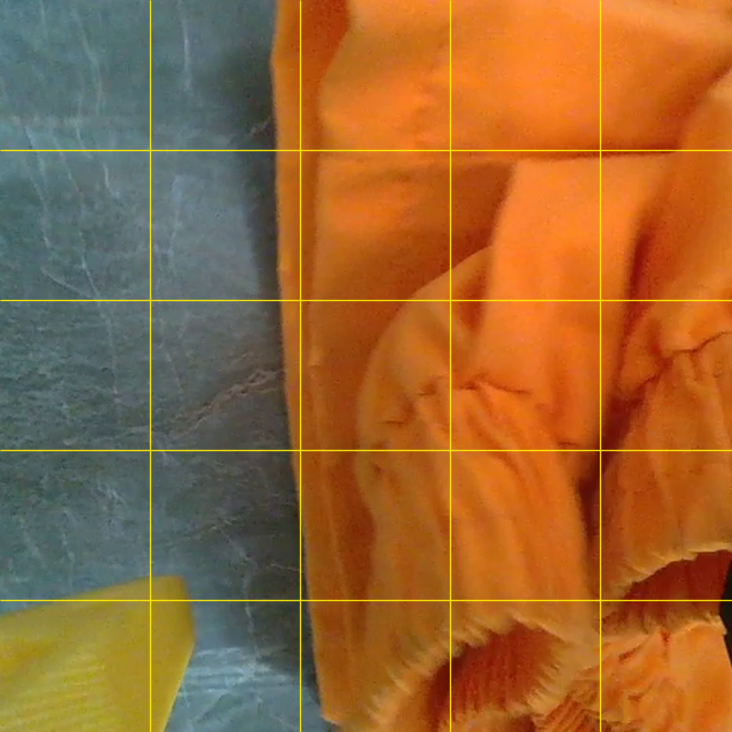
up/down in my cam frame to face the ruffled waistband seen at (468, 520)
Up
